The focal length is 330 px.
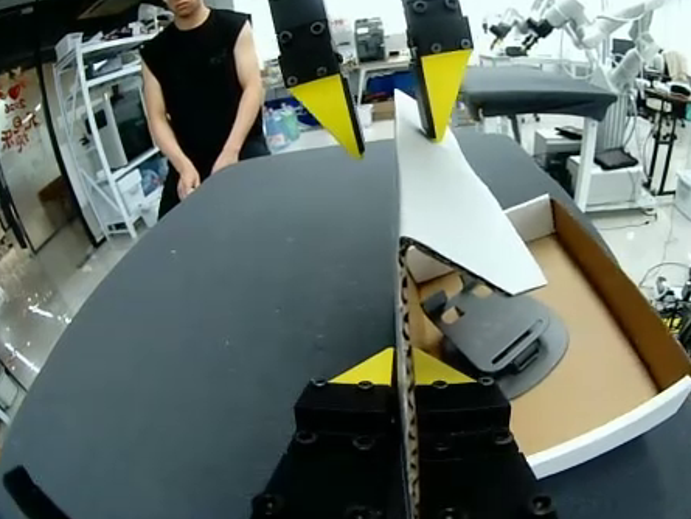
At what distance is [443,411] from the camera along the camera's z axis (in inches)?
2.82

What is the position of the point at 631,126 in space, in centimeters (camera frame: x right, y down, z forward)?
(163.6, -75.8, 124.8)

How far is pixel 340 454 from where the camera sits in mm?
69

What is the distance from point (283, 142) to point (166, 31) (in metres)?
2.835

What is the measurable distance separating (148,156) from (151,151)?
0.251 feet

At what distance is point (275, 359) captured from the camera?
0.823 feet

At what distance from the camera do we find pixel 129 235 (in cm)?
260.8

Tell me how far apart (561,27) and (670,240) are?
1.301 m

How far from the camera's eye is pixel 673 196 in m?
1.353

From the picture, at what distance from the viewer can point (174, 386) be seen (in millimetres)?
243

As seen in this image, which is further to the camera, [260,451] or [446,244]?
[260,451]

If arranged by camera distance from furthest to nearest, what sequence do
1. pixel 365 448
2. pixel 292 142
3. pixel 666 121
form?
pixel 292 142 > pixel 666 121 > pixel 365 448

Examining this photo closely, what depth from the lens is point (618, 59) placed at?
3.784ft

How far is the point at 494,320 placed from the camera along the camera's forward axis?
7.77 inches

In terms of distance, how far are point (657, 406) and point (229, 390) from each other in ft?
0.897

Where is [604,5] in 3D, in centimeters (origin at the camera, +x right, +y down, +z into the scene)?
(138.2, -142.4, 96.6)

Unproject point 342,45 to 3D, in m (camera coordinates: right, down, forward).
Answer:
(-0.164, -3.014, 3.977)

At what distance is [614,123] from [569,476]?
198.8 cm

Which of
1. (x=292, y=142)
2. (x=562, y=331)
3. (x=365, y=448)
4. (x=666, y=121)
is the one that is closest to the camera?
(x=365, y=448)

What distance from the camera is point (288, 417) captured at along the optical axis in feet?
0.678

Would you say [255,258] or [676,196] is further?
[676,196]

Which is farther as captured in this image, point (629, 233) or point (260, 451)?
point (629, 233)

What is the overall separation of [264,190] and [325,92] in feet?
1.532
